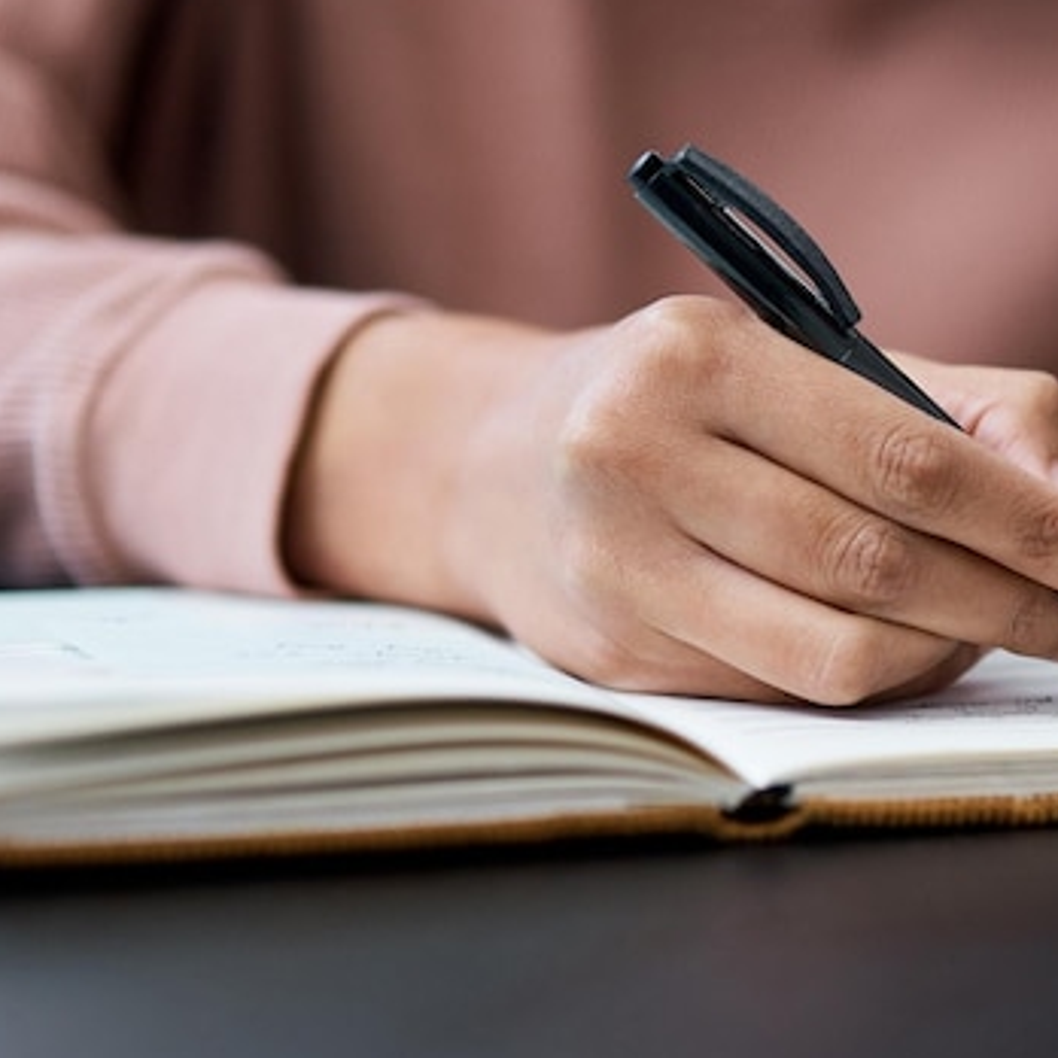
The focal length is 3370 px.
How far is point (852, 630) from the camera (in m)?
0.543
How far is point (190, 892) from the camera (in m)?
0.487
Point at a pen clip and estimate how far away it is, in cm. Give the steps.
Position in the image: (767, 229)
Edge pixels: (679, 150), (861, 317)
Size in pixels = √((861 - 679)² + (317 - 150)²) = 247 px
True size ≈ 4.0 cm
Distance from the camera = focal length × true size / size in pixels = 3370 × 4.0 / 247 = 54.6 cm
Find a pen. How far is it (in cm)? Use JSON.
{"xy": [831, 329], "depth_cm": 55.9}
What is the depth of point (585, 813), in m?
0.505
